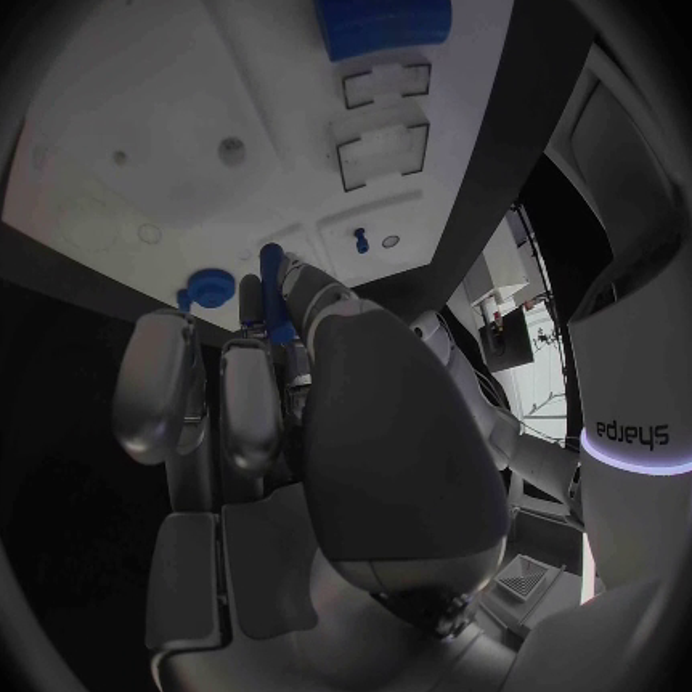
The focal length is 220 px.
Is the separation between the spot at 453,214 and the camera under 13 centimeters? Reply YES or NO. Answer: NO
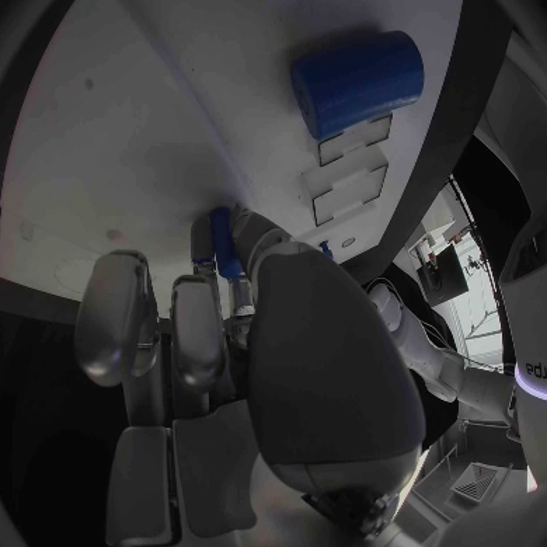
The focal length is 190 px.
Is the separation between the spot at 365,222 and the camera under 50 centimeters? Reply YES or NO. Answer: YES
